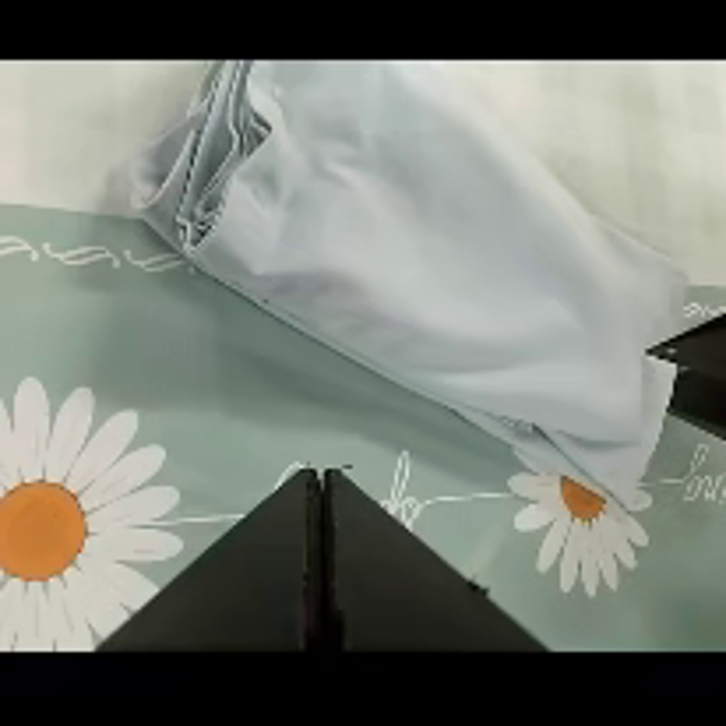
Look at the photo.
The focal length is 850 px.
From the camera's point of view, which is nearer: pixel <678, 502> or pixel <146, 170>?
Pixel <146, 170>
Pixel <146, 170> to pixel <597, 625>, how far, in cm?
35.1 centimeters
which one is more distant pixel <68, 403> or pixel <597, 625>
Pixel <597, 625>
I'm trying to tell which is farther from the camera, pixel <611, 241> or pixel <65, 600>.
Pixel <611, 241>
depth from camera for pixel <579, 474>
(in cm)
50.3 centimeters
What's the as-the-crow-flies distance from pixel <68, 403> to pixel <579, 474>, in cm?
30.0 centimeters
